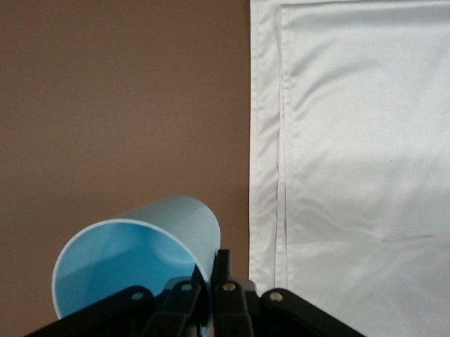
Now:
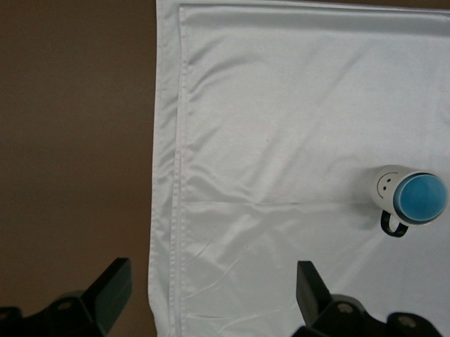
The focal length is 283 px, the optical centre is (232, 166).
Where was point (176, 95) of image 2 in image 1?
[277, 114]
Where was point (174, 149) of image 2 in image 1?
[277, 180]
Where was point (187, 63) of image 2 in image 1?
[289, 75]
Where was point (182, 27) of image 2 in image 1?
[283, 32]
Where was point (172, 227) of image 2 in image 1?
[277, 277]
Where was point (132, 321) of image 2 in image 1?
out of view
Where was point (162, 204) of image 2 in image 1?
[263, 249]
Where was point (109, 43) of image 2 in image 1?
[192, 57]
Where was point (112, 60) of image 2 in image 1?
[196, 78]
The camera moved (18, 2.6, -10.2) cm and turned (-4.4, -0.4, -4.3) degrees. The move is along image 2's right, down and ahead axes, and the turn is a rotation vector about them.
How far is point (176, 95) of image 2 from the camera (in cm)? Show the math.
Match in image 1: (277, 114)
Lens distortion: small
Without the rotation = (277, 114) rotated by (4.4, 0.4, 4.3) degrees = (284, 95)
Disparity in x = 284 - 176 = 108 px
Pixels from centre = 284 - 232 = 52 px
Depth = (focal length * move right - pixels from centre * move ahead) / disparity = (283 * 18 - 52 * (-10.2)) / 108 = (5094 - (-530.4)) / 108 = 5624.4 / 108 = 52.1 cm
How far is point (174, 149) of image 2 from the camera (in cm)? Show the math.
Match in image 1: (277, 180)
Lens distortion: small
Without the rotation = (277, 180) rotated by (4.4, 0.4, 4.3) degrees = (279, 162)
Disparity in x = 279 - 174 = 105 px
Pixels from centre = 279 - 232 = 47 px
Depth = (focal length * move right - pixels from centre * move ahead) / disparity = (283 * 18 - 47 * (-10.2)) / 105 = (5094 - (-479.4)) / 105 = 5573.4 / 105 = 53.1 cm
